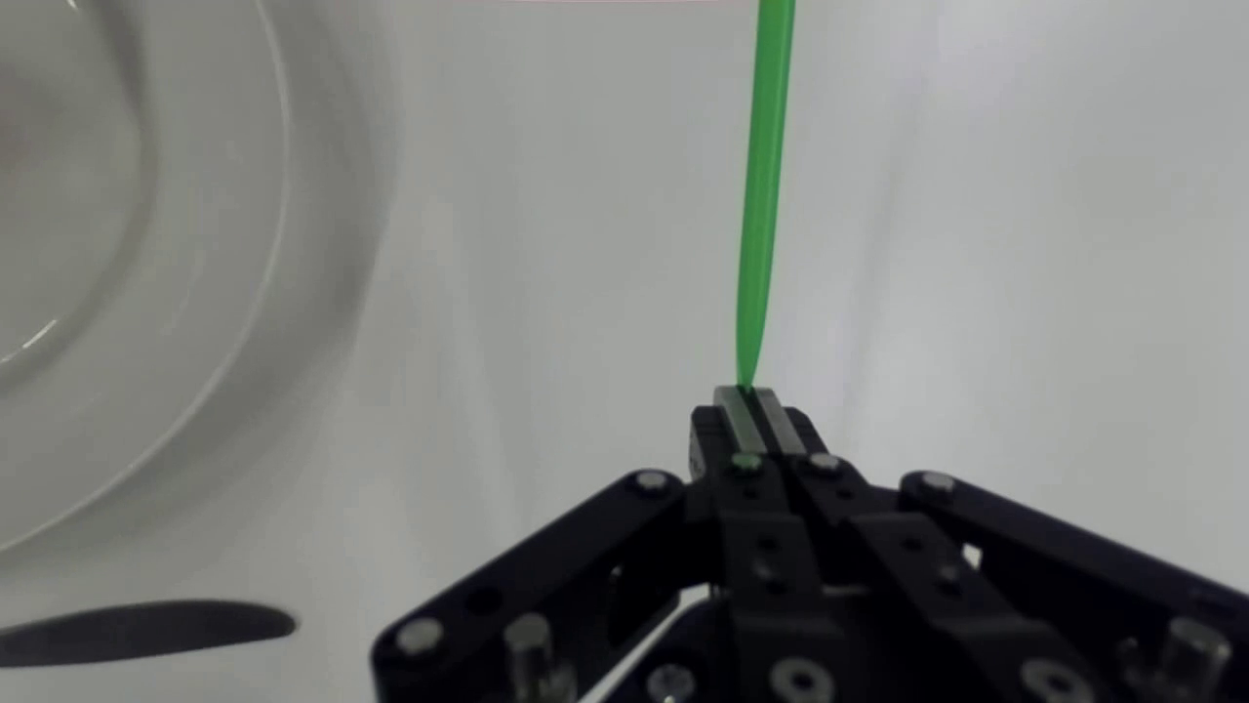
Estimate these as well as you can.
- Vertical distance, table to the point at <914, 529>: 163 millimetres
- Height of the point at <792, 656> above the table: 182 millimetres
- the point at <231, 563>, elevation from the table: 0 millimetres
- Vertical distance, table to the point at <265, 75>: 16 millimetres
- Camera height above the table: 246 millimetres
